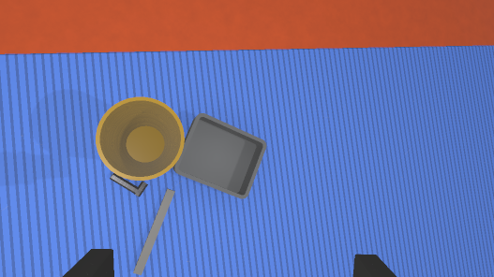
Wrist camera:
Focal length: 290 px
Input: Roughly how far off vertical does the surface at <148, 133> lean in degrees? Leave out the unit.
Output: 90
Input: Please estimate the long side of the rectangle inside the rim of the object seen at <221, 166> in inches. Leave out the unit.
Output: 3.2
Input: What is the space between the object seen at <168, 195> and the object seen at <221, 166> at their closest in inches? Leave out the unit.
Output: 0.8
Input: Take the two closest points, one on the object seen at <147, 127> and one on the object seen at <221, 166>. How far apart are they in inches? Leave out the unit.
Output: 0.5
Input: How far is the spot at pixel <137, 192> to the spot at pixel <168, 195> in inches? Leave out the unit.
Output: 1.3
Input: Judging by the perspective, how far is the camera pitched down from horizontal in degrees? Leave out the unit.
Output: 72
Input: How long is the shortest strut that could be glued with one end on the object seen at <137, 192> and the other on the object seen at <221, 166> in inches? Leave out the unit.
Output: 1.3
